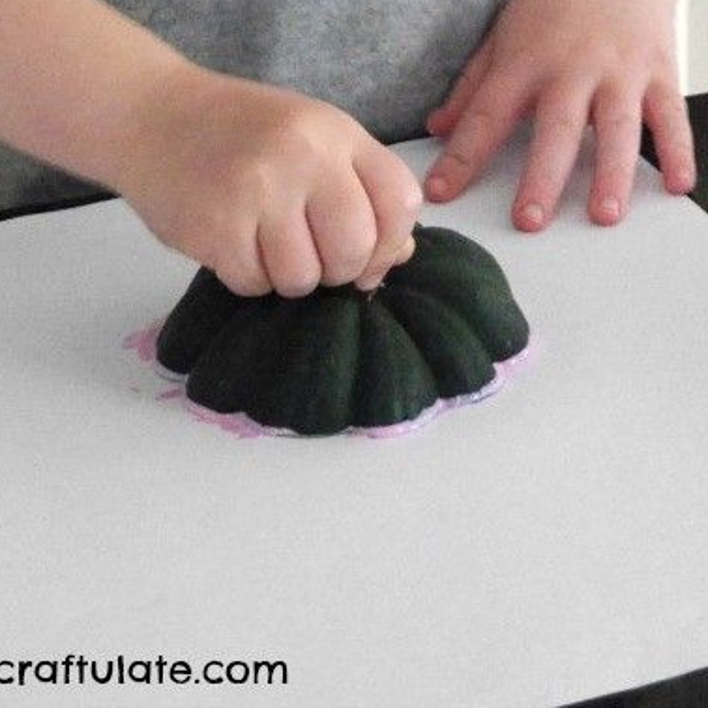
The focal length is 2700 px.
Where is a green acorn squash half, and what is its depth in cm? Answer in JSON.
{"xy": [349, 341], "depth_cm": 82.0}
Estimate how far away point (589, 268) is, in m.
0.893
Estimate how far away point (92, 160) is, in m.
0.860
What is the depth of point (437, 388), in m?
0.823
